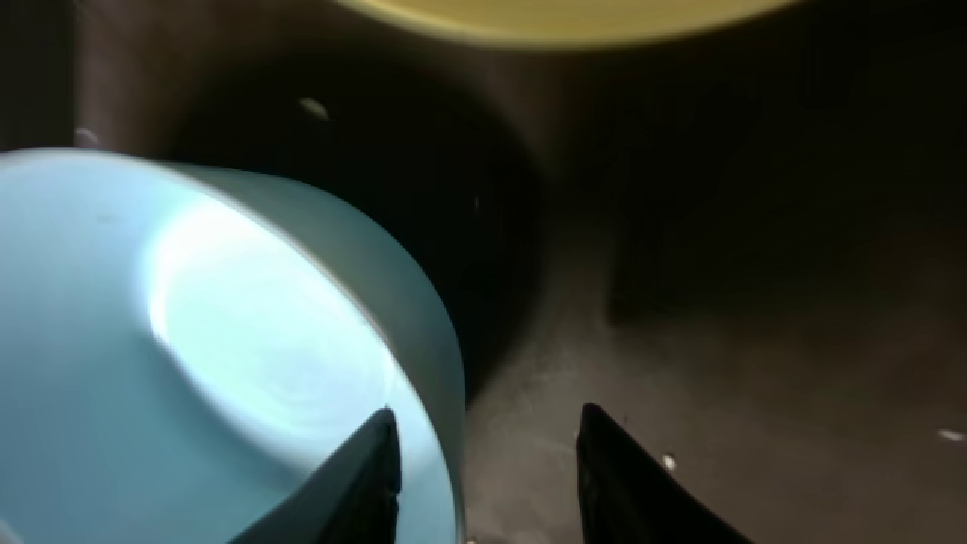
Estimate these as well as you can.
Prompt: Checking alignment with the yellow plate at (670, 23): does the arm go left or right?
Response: Right.

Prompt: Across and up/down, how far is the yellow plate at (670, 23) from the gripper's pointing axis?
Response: Go 36 mm to the right and 75 mm up.

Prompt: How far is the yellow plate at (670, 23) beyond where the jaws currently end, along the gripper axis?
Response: I'd say 30 mm.

